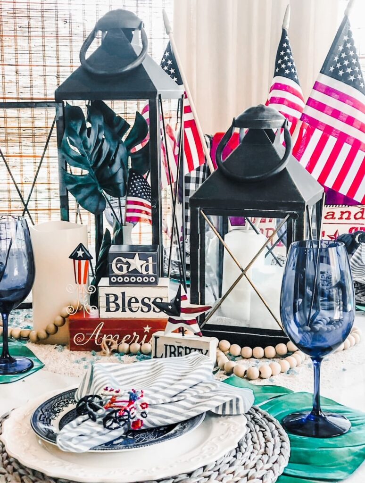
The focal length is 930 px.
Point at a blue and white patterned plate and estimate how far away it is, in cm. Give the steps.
Position in the image: (128, 441)
Opposite edges: (32, 416), (197, 426)
Span in pixels = sqrt((197 - 32)^2 + (426 - 416)^2) = 165 px
True span: about 18.6 cm
Distance from the camera = focal length * true span / span in pixels = 930 * 18.6 / 165 = 104.8 cm
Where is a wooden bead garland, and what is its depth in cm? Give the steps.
Position in the image: (269, 354)
Opposite edges: (217, 364), (358, 343)
Span in pixels = sqrt((358 - 217)^2 + (364 - 343)^2) = 143 px
True span: about 20.9 cm
Distance from the camera = focal length * true span / span in pixels = 930 * 20.9 / 143 = 135.9 cm
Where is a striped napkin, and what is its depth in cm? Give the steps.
Position in the image: (160, 395)
Opposite edges: (61, 429), (249, 390)
Span in pixels = sqrt((249 - 61)^2 + (429 - 390)^2) = 192 px
True span: about 22.6 cm
Distance from the camera = focal length * true span / span in pixels = 930 * 22.6 / 192 = 109.5 cm
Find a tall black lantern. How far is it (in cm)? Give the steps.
Position in the image: (124, 85)
Opposite edges: (114, 12), (161, 262)
Span in pixels = sqrt((161 - 114)^2 + (262 - 12)^2) = 254 px
True span: about 41.1 cm
Distance from the camera = focal length * true span / span in pixels = 930 * 41.1 / 254 = 150.5 cm
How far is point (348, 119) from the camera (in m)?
1.873
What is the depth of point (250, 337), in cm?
141.3
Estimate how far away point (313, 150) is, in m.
1.910
